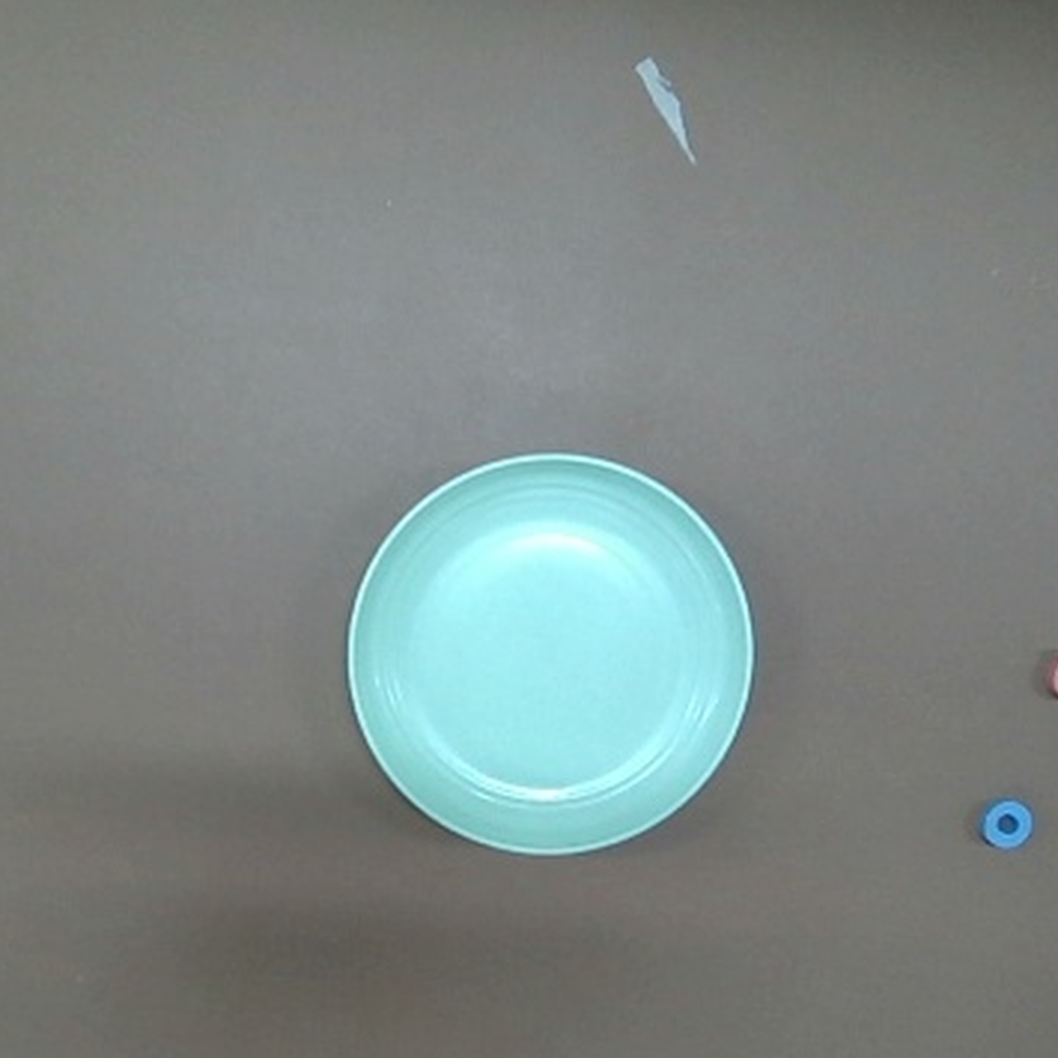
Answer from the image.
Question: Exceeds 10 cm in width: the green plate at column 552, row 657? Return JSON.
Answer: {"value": true}

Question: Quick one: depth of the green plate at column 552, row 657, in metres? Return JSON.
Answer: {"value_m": 0.58}

